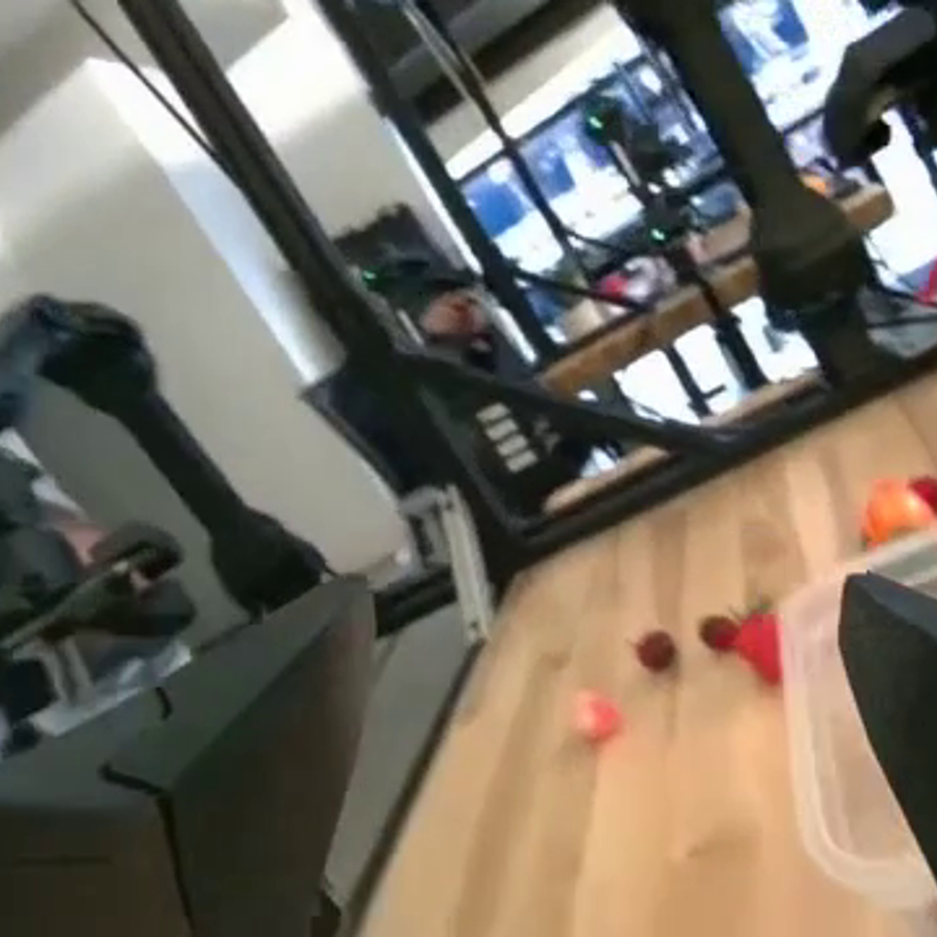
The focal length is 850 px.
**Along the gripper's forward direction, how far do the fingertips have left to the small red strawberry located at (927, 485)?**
36.9 centimetres

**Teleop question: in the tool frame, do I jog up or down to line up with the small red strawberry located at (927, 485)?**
down

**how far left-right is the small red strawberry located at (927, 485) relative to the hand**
right by 21.2 centimetres

